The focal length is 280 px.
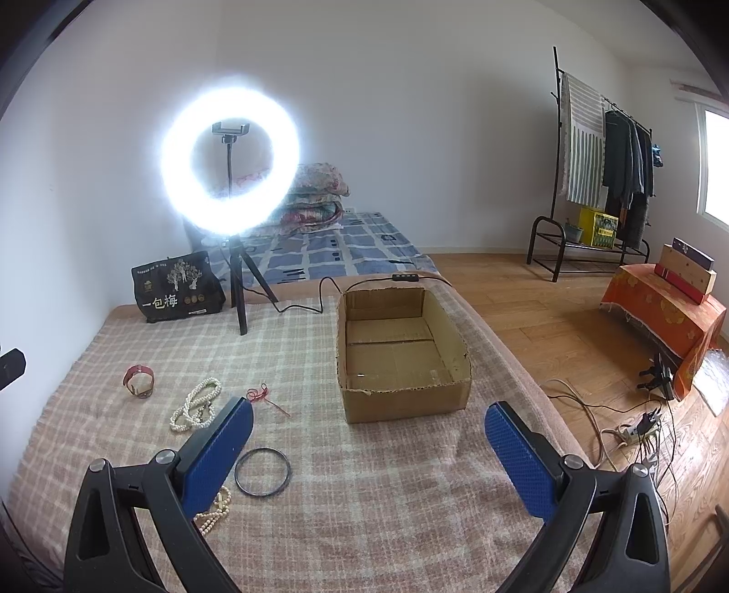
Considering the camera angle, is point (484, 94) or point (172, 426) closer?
point (172, 426)

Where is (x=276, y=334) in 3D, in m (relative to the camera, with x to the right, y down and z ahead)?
(-0.177, 0.034, 0.527)

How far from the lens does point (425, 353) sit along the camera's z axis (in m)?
0.460

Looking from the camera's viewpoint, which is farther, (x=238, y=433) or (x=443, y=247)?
(x=443, y=247)

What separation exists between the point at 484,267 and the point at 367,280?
1.297m

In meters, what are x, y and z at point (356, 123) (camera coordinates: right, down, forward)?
(-0.066, -1.166, 1.402)

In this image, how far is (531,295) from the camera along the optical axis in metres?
1.380

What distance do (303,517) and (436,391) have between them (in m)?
0.208

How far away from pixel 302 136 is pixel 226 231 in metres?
1.284

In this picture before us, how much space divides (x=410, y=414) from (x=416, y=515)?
0.133m

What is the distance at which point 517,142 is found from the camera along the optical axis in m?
1.535

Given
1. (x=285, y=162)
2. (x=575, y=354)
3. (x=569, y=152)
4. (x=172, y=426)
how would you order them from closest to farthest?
(x=172, y=426)
(x=285, y=162)
(x=575, y=354)
(x=569, y=152)

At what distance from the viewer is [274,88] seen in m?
1.191

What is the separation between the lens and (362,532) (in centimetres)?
22.1

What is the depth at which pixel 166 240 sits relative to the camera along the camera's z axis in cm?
92.3

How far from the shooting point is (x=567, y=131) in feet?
3.800

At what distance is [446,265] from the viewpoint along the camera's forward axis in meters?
1.742
